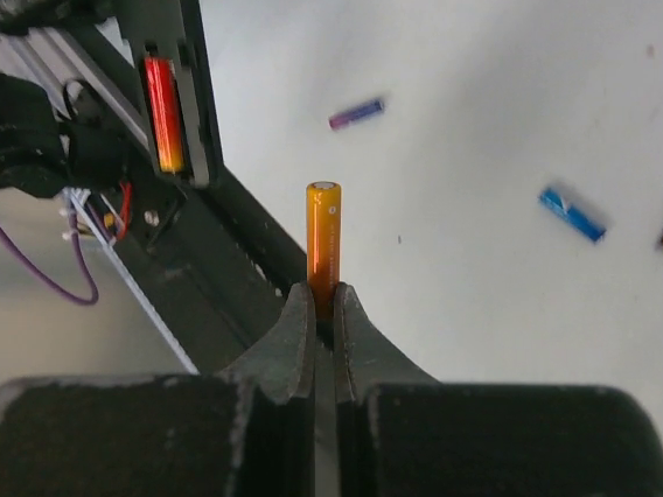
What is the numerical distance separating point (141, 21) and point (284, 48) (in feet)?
0.78

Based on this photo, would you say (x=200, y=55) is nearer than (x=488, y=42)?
Yes

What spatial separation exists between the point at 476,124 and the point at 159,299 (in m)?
0.33

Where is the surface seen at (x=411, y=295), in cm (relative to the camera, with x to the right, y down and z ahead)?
(5.8, 3.4, 33.3)

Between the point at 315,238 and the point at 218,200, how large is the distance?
314mm

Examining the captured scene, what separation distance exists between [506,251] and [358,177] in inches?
4.73

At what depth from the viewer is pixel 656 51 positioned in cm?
25.9

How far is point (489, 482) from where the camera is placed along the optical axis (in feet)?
0.10

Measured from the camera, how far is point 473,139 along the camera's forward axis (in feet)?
1.01

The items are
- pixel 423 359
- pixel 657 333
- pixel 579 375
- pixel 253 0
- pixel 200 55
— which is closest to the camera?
pixel 200 55

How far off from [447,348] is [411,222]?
0.304 feet

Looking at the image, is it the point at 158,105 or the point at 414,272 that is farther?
the point at 414,272

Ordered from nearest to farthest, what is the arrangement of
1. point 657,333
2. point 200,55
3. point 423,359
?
point 200,55
point 657,333
point 423,359

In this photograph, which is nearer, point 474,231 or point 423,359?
point 474,231

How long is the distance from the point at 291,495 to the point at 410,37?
0.33m

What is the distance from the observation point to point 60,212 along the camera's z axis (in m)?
0.52

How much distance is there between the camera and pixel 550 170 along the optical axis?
0.29 meters

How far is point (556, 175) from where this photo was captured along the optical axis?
286 mm

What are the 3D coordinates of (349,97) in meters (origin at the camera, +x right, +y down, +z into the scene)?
(0.014, -0.117, 0.352)

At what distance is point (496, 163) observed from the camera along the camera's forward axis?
0.30 meters

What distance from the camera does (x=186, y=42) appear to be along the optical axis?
0.513 ft

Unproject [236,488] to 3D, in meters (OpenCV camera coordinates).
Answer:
(-0.007, 0.018, 0.034)

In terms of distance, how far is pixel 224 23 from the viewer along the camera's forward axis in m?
0.41
